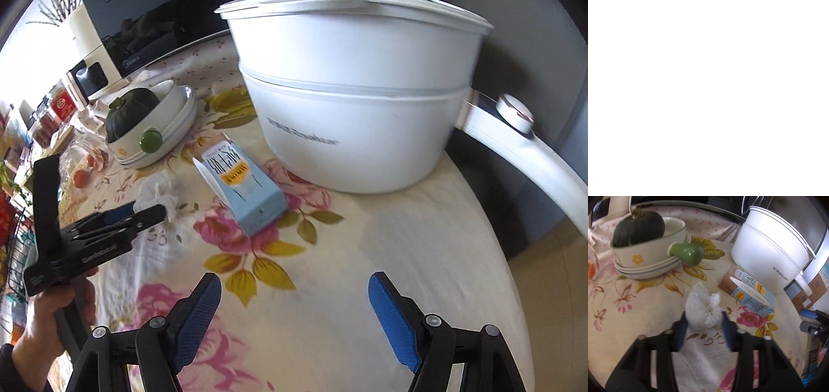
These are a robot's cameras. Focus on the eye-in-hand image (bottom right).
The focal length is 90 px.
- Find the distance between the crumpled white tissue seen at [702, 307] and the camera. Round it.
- 4 inches.
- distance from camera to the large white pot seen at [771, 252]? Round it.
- 5 inches.
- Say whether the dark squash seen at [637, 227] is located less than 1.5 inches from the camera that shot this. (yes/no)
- No.
